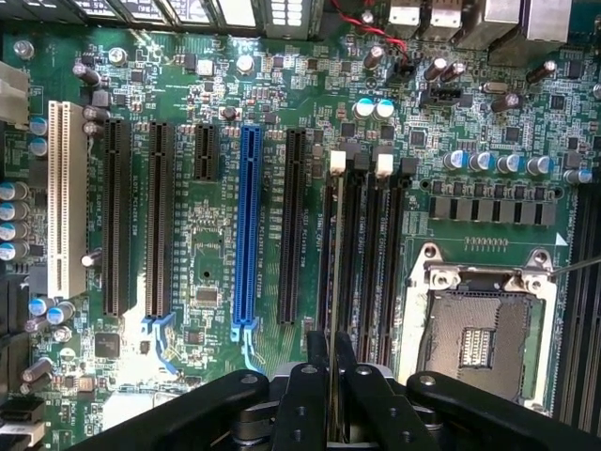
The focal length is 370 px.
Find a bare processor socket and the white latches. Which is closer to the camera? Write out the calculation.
Bare processor socket: at (478, 328), depth ≈ 18.3 cm
White latches: at (338, 162), depth ≈ 15.9 cm
Comparison: 15.9 < 18.3
Closer to the camera: white latches
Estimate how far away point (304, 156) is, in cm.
17.3
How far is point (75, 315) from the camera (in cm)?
17.8
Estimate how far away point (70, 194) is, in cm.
16.1
